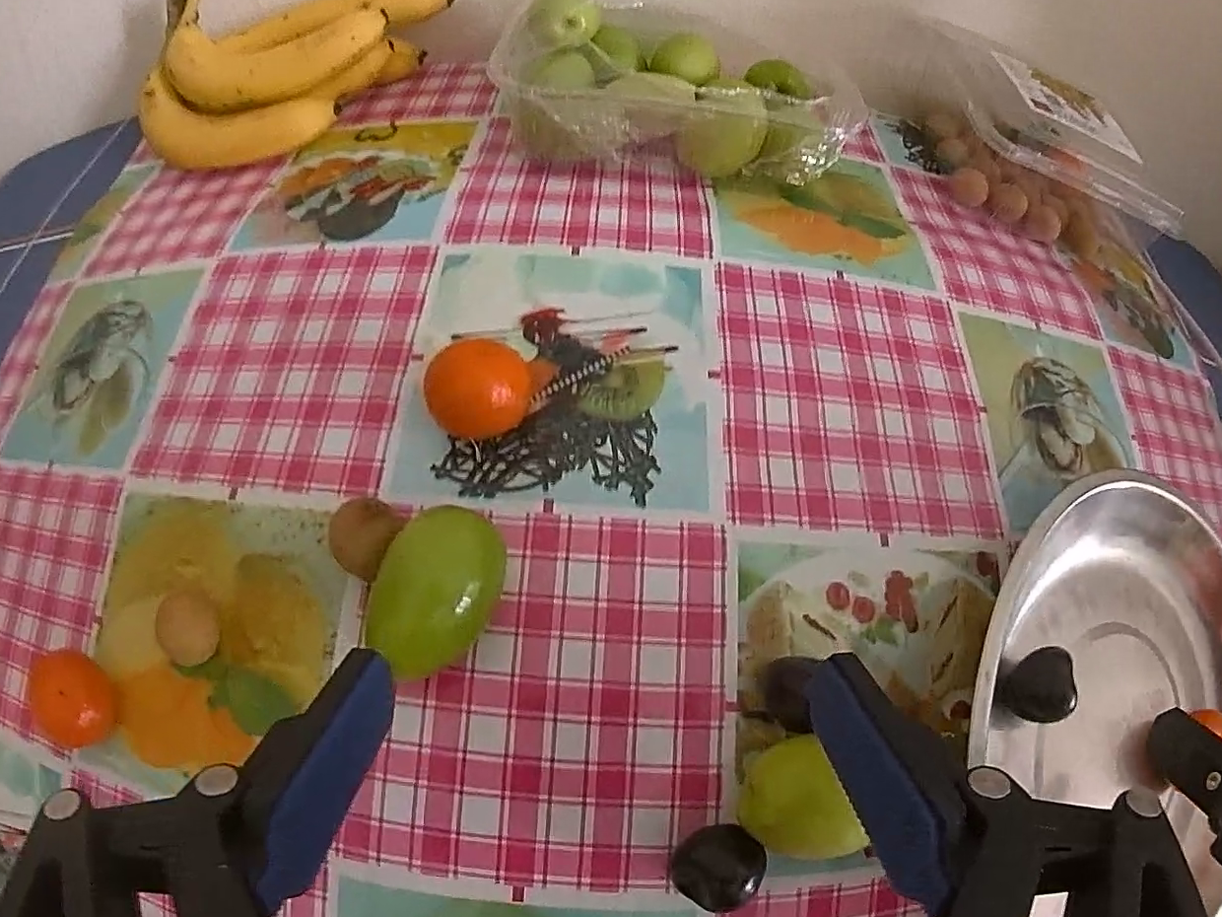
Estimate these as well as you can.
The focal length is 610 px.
> i need the depth for the bowl
[A] 29 centimetres
[B] 20 centimetres
[C] 13 centimetres
B
> Find the true width of the tangerine.
[A] 4 centimetres
[B] 8 centimetres
[C] 39 centimetres
[D] 18 centimetres
A
> The bowl at (1080,544) and the tangerine at (479,387): distance?
[A] 25 centimetres
[B] 108 centimetres
[C] 52 centimetres
A
> Seen from the camera, which is farther off, the tangerine or the green mango?
[A] the tangerine
[B] the green mango
A
> distance camera the green fruit
[A] 23 centimetres
[B] 38 centimetres
[C] 14 centimetres
C
